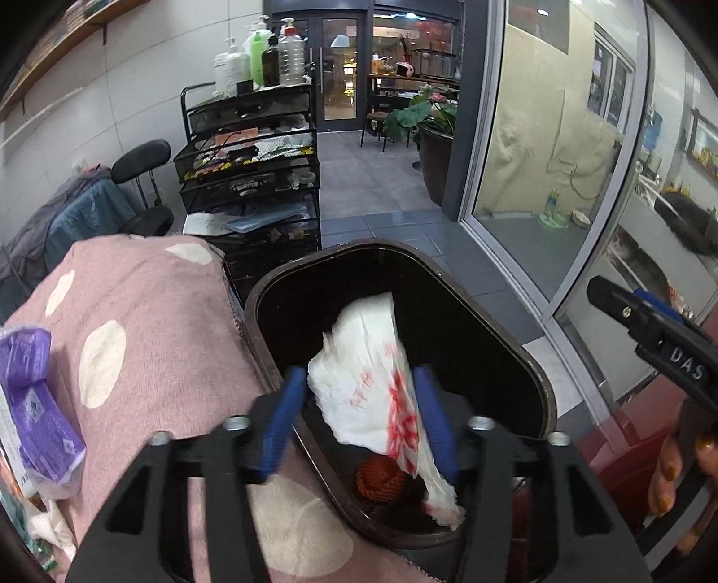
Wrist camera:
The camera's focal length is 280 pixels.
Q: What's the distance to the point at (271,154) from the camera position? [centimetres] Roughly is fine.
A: Roughly 52 centimetres from the viewpoint.
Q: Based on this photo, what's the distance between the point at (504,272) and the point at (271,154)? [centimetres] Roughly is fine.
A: About 122 centimetres, straight-line.
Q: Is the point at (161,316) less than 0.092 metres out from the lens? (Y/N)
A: N
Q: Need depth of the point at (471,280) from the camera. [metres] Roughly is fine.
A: Looks like 1.25 metres.
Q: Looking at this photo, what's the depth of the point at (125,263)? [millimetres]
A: It's 213 millimetres away.
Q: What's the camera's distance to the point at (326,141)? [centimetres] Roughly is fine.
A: The depth is 321 centimetres.
